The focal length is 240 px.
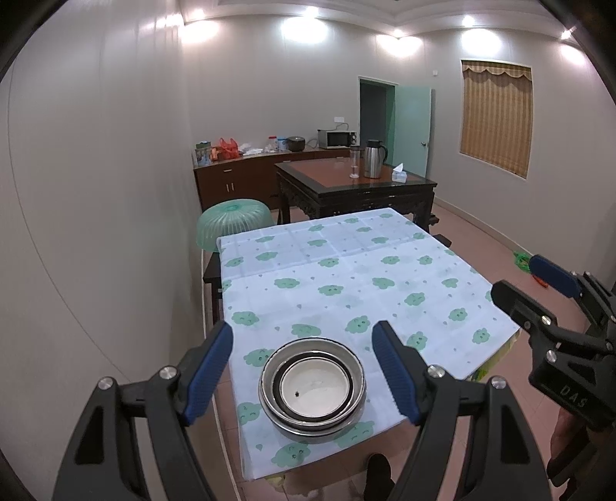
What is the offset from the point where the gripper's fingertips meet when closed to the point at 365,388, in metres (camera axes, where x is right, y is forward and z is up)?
(0.101, 0.193, -0.161)

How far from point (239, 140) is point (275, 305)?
9.627 feet

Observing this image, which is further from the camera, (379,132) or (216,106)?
(379,132)

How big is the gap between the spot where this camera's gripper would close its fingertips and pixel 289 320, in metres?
0.44

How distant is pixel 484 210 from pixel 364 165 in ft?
7.75

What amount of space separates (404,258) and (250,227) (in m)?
1.00

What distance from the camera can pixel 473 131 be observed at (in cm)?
222.7

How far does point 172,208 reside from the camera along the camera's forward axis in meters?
1.21

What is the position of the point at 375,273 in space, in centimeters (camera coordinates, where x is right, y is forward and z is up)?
(22.2, 69.2, -2.9)

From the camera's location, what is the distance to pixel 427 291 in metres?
0.61

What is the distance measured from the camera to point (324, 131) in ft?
9.58

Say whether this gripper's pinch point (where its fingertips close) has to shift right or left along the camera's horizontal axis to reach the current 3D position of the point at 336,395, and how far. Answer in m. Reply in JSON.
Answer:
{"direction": "right", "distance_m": 0.055}

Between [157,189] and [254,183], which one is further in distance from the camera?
[254,183]

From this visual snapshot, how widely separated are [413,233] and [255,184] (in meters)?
2.43

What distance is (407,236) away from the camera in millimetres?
864

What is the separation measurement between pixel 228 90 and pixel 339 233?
111.63 inches

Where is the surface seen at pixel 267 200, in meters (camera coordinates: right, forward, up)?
(-0.458, 3.052, 0.836)

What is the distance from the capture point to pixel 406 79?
2820 millimetres

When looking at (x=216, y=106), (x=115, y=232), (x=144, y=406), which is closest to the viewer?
(x=144, y=406)

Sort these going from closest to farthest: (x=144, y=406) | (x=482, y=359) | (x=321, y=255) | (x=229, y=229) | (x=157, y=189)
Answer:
(x=144, y=406), (x=482, y=359), (x=321, y=255), (x=157, y=189), (x=229, y=229)

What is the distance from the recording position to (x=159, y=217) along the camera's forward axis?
0.94 metres

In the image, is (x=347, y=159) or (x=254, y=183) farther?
(x=254, y=183)

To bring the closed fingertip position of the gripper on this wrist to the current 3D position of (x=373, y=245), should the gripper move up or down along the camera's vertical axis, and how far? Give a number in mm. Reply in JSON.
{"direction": "up", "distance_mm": 98}

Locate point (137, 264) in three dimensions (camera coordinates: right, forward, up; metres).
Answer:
(-0.517, 0.613, -0.005)

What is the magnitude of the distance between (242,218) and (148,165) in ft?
2.31

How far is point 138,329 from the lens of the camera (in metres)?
0.51

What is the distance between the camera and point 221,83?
7.530 feet
